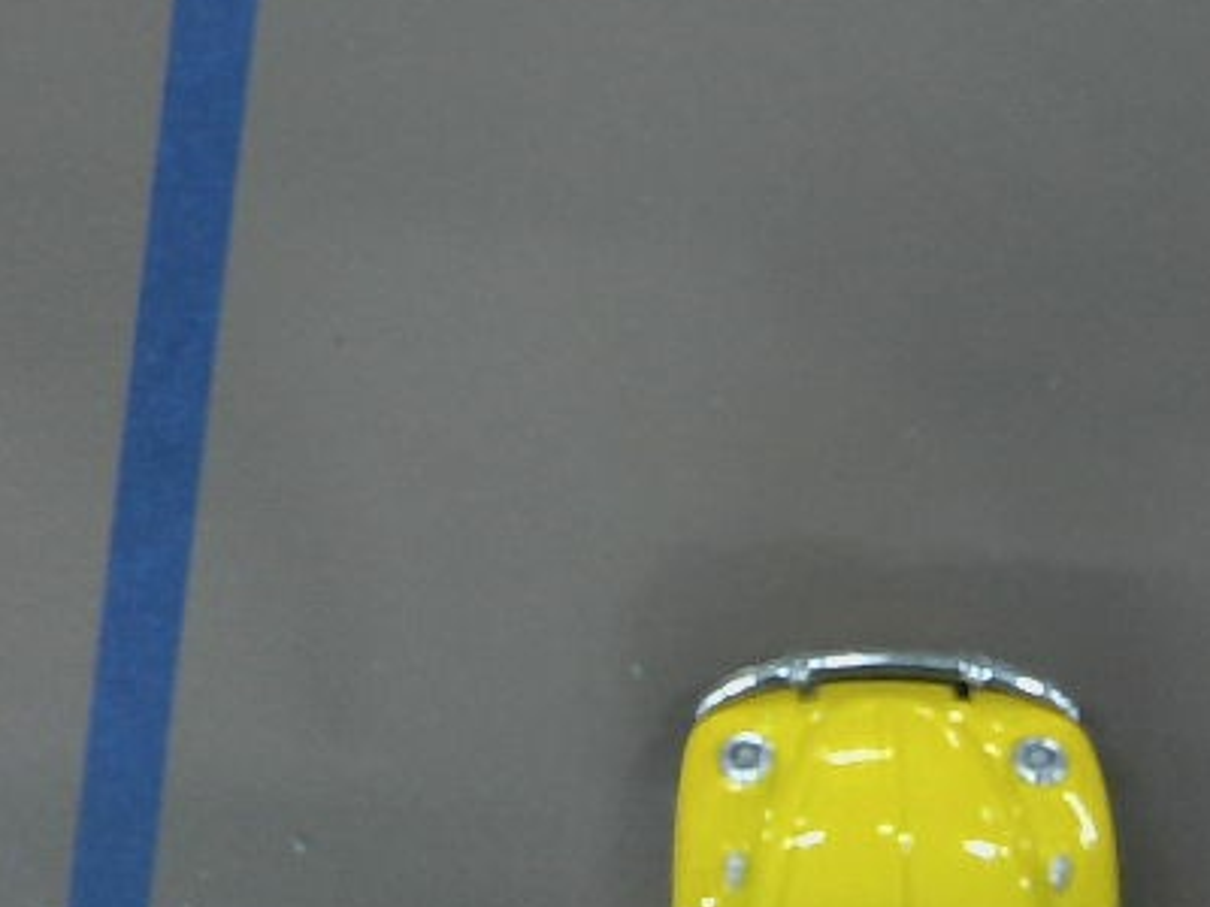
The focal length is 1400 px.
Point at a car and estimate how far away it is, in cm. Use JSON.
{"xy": [893, 820], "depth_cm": 14.4}
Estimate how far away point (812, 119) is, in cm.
16.6
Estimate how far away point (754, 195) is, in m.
0.17
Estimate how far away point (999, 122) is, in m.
0.17
